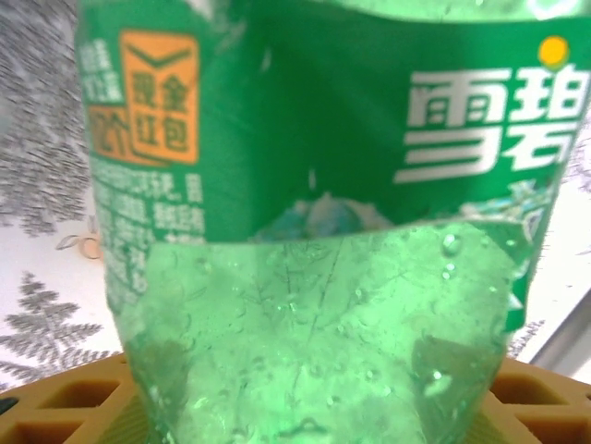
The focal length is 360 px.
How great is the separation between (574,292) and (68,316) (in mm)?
191

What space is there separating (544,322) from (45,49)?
7.58 inches

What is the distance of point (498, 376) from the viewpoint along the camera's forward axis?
0.07m

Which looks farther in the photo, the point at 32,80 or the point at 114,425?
the point at 32,80

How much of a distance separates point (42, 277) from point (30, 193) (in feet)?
0.11

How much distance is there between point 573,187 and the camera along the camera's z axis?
0.385 ft

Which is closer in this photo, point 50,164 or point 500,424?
point 500,424

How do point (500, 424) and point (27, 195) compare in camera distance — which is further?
point (27, 195)

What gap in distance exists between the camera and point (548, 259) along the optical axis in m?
0.13

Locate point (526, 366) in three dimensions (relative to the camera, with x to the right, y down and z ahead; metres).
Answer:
(0.047, 0.029, 0.072)

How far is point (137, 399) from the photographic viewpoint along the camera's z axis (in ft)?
0.22

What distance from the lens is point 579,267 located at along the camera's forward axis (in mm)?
128

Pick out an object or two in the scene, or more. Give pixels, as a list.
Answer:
- green-labelled green plastic bottle [313,306]

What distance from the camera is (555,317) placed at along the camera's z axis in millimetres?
136

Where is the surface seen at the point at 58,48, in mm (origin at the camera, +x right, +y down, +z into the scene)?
(-68, -51, 105)

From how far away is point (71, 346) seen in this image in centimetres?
14.6

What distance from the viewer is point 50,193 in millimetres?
122

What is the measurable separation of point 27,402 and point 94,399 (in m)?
0.01
